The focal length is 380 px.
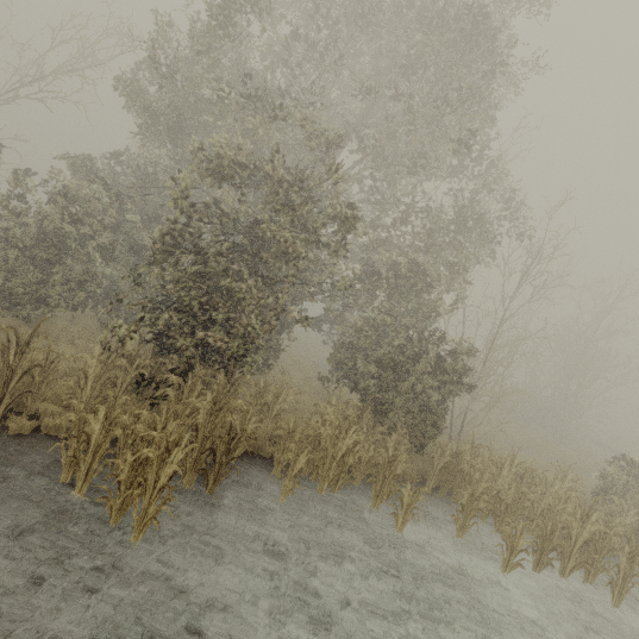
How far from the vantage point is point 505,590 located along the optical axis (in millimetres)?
7514

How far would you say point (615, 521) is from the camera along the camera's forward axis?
1018cm

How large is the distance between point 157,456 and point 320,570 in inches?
127

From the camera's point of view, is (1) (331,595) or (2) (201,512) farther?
(2) (201,512)

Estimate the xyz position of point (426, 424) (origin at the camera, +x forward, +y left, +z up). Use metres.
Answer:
(11.67, -3.32, -3.17)

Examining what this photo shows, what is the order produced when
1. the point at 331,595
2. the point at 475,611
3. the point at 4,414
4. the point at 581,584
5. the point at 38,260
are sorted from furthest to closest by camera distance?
the point at 38,260 → the point at 581,584 → the point at 4,414 → the point at 475,611 → the point at 331,595

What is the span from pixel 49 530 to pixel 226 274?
559cm

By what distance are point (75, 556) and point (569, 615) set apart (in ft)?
28.3

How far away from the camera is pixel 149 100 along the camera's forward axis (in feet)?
39.2

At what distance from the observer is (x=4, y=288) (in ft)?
35.4

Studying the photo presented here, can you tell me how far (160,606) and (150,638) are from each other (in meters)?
0.41

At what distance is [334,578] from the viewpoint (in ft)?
20.5

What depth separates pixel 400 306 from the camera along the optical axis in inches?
527

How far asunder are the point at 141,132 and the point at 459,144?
10.5 metres

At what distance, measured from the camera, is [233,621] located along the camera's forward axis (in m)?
4.94

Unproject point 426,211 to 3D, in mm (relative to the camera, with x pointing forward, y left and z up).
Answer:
(12776, -3742, 3780)

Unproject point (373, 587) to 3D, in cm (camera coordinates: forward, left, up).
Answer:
(636, -89, -429)

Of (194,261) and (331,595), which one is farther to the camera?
(194,261)

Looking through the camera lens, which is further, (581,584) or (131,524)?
(581,584)

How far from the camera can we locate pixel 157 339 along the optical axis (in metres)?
9.60

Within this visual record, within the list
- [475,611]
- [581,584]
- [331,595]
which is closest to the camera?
[331,595]

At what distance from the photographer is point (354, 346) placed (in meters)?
12.9

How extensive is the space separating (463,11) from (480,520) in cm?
1750
